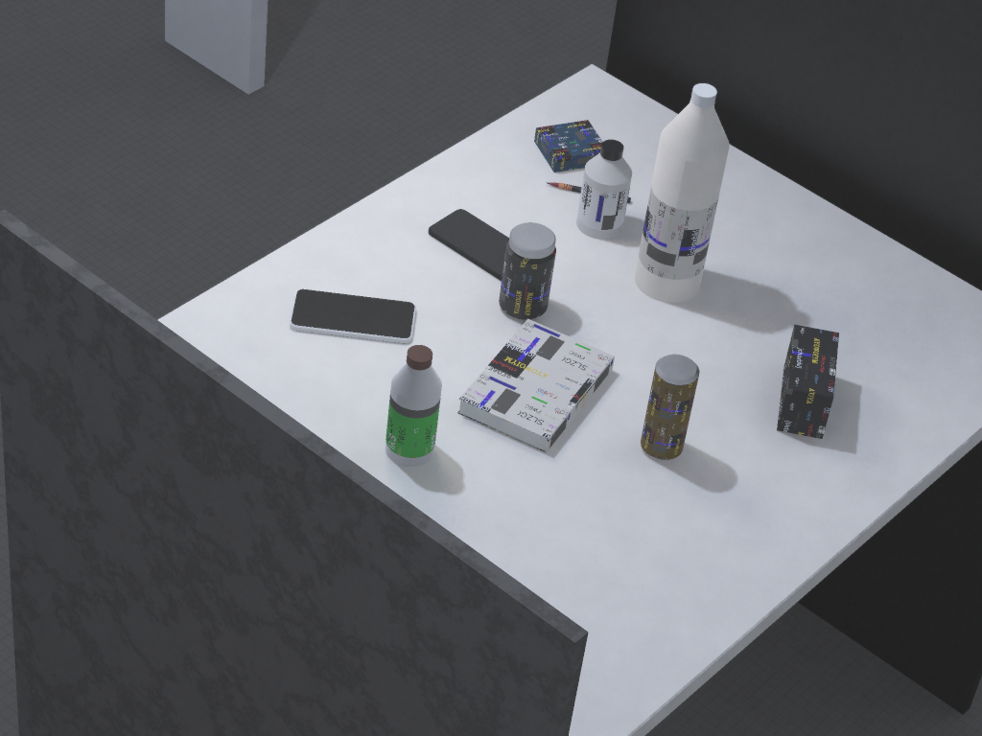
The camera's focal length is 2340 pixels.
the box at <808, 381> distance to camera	9.5 ft
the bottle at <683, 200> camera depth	9.7 ft
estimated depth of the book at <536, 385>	9.5 ft
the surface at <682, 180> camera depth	9.7 ft
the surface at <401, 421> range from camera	9.1 ft
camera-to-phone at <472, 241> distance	10.2 ft
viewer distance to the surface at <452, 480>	9.2 ft
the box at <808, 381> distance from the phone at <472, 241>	1.7 ft
